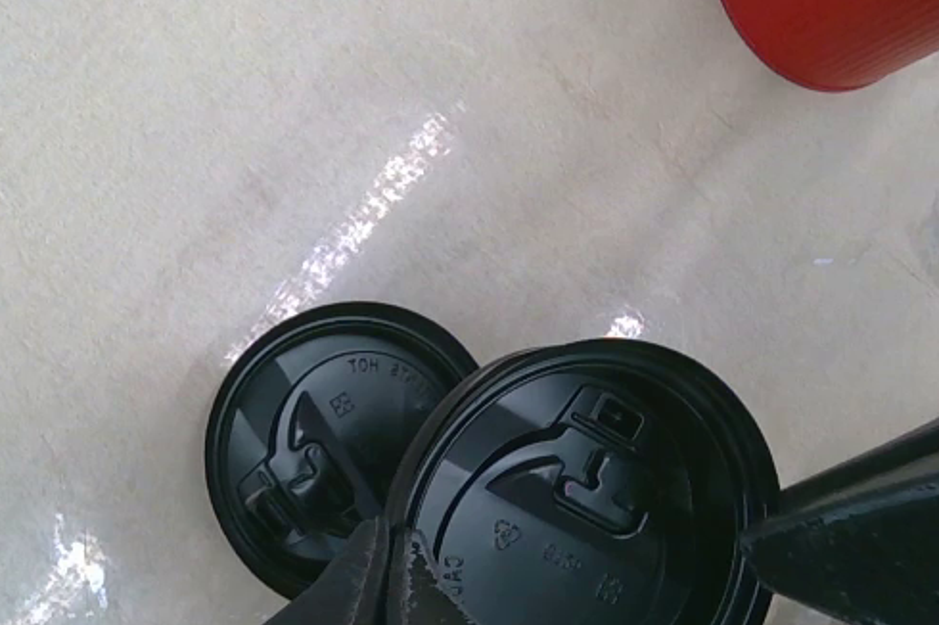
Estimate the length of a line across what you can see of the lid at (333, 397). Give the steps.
Actual size ≈ 8.3 cm
Edge pixels: (234, 548), (393, 307)
Apparent size = √((393 - 234)² + (548 - 307)²) = 289 px
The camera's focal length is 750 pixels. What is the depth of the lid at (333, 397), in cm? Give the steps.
Distance from the camera = focal length × actual size / apparent size = 750 × 8.3 / 289 = 21.5 cm
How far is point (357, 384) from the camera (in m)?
0.22
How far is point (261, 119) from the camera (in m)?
0.23
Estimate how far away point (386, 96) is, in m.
0.24
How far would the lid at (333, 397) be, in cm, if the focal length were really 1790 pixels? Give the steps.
Distance from the camera = focal length × actual size / apparent size = 1790 × 8.3 / 289 = 51.4 cm
